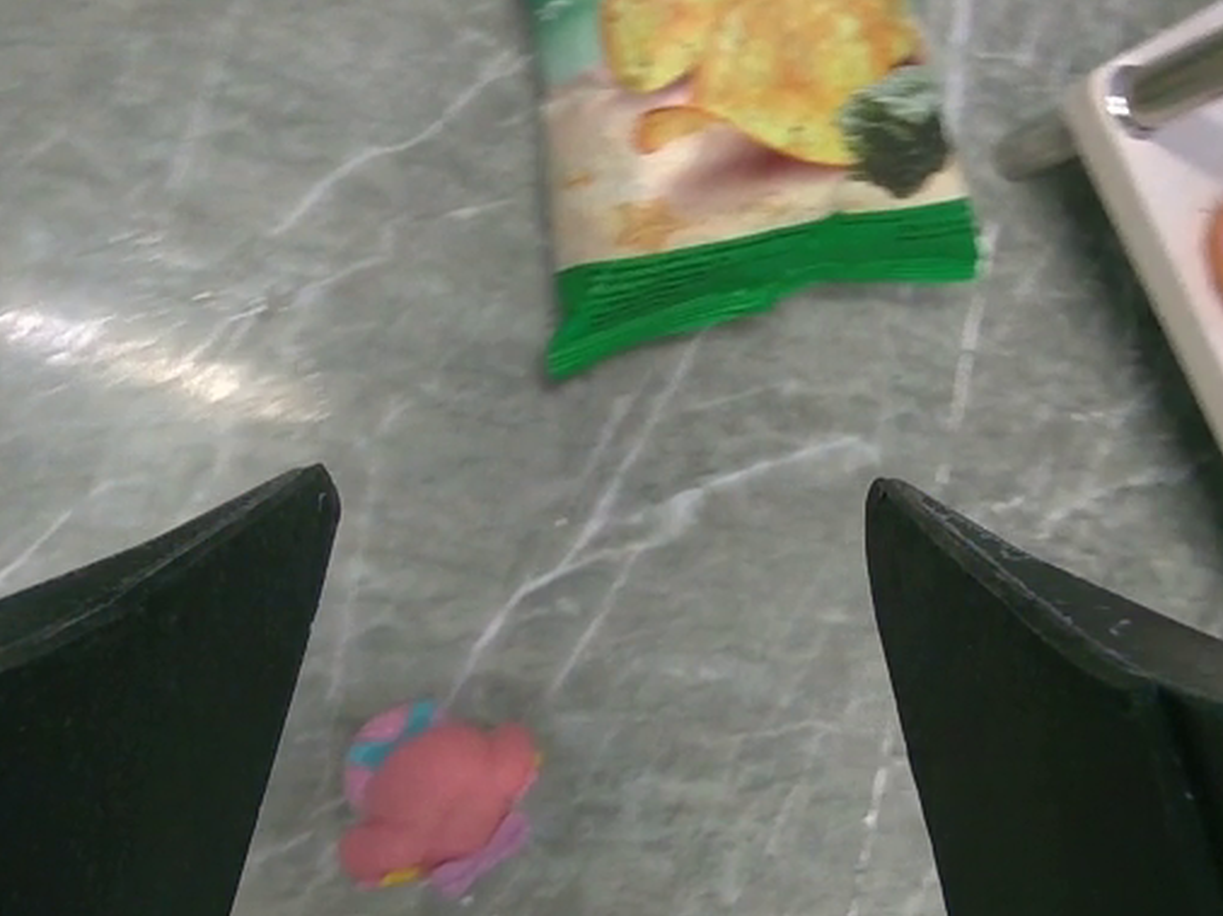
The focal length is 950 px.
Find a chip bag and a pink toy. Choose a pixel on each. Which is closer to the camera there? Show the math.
Chip bag: pixel (745, 143), depth ≈ 30.1 cm
Pink toy: pixel (433, 784), depth ≈ 25.9 cm
Comparison: 25.9 < 30.1
Closer: pink toy
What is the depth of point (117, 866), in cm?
8.8
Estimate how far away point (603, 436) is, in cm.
34.4
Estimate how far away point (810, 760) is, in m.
0.360
